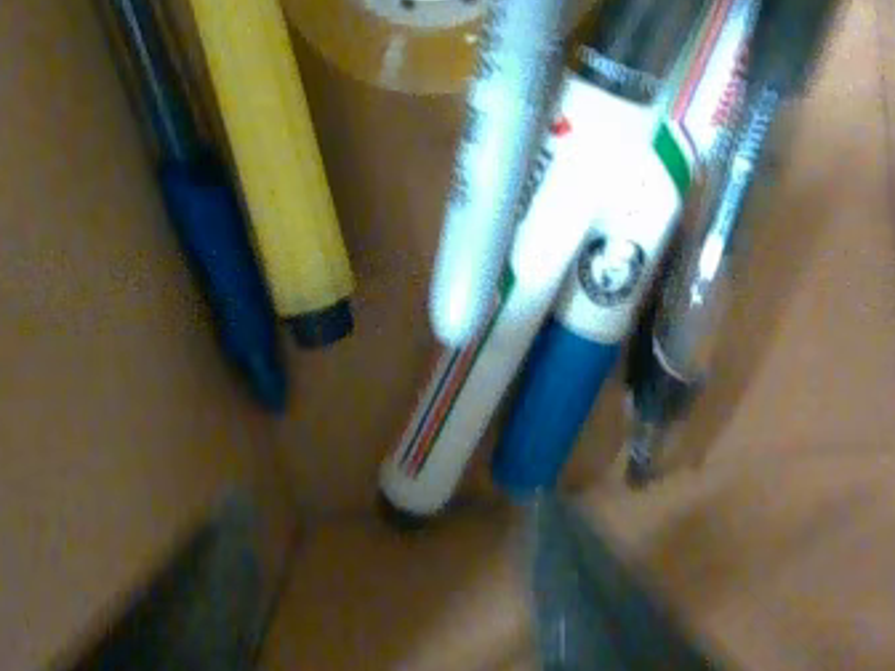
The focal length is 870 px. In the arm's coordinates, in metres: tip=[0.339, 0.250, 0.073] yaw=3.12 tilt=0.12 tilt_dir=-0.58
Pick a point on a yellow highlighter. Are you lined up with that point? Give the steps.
Yellow highlighter: at (304, 214)
Where the gripper would land: (443, 256)
Gap right in the image ≈ -0.022 m
Gap up in the image ≈ 0.016 m
Image right, in the arm's axes = (cos(yaw), sin(yaw)) = (cos(3.12), sin(3.12)) = (-1.000, 0.022)
Image up, in the arm's axes = (-sin(yaw), cos(yaw)) = (-0.022, -1.000)
Move = gap right × image right + gap up × image up = -0.022 × (-1.000, 0.022) + 0.016 × (-0.022, -1.000) = (0.022, -0.016) m
New position = tip + move = (0.339, 0.250) + (0.022, -0.016) = (0.361, 0.234) m
Distance to move = √(0.022² + (-0.016)²) = 0.027 m
Lined up (within 0.02 m)? 0.027 ≥ 0.02, so no
